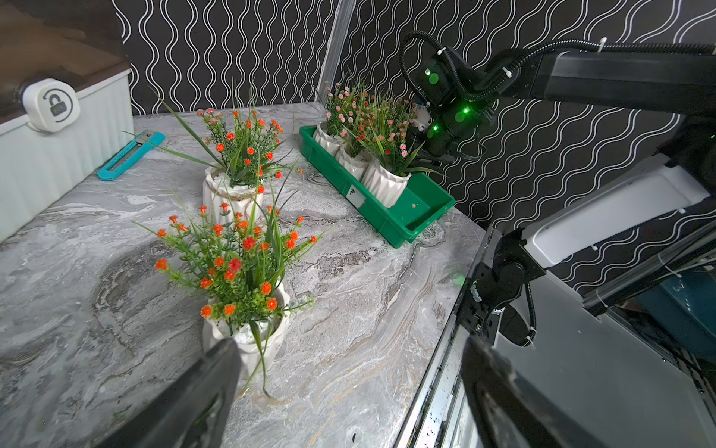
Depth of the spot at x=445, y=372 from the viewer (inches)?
Roughly 15.1 in
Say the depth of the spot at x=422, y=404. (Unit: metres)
Roughly 0.342 m
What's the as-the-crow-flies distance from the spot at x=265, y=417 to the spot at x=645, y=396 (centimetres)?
Roughly 74.0 cm
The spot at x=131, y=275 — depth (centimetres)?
Roughly 31.6 cm
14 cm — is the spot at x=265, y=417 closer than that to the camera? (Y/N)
N
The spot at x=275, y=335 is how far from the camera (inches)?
Roughly 10.0 in
